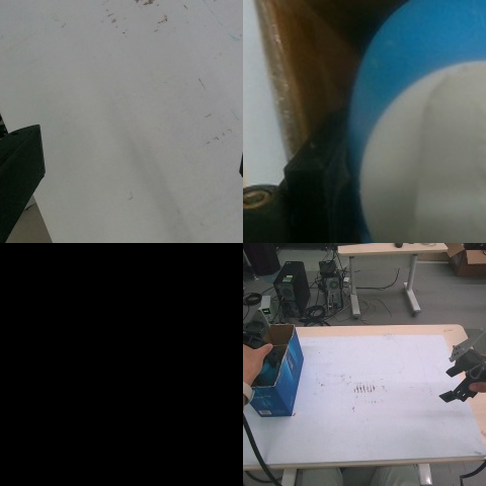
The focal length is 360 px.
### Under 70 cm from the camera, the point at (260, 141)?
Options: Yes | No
Yes

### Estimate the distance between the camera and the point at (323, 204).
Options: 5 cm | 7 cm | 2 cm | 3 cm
7 cm

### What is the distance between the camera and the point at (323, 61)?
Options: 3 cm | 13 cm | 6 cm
13 cm

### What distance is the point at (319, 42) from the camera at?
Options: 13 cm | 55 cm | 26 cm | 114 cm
13 cm

